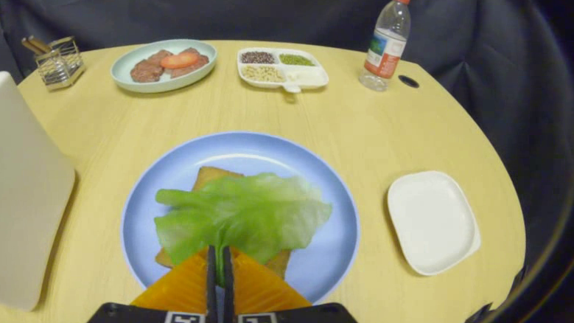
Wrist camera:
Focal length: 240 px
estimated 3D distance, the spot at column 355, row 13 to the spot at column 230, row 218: 76.9 cm
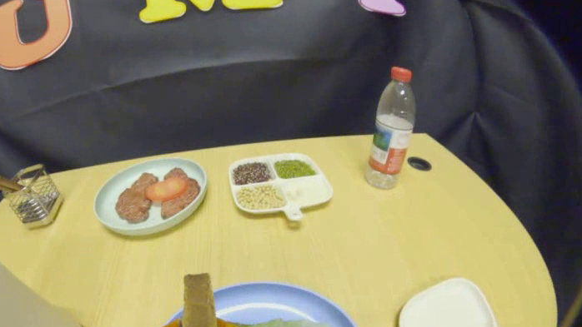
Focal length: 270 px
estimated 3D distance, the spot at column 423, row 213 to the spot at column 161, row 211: 43.6 cm
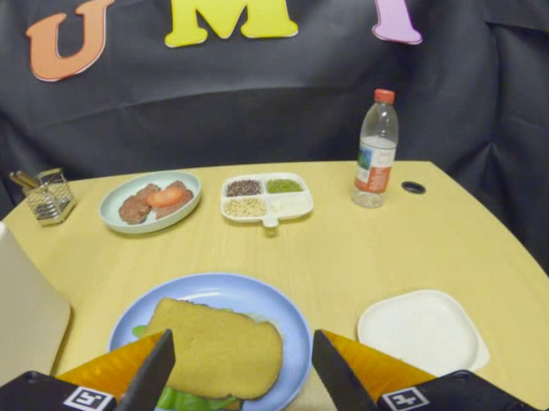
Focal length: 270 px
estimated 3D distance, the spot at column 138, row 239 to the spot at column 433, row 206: 56.0 cm
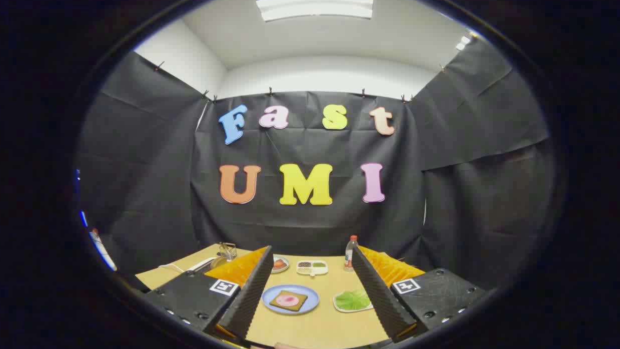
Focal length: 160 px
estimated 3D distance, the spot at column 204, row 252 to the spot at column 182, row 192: 50.6 cm
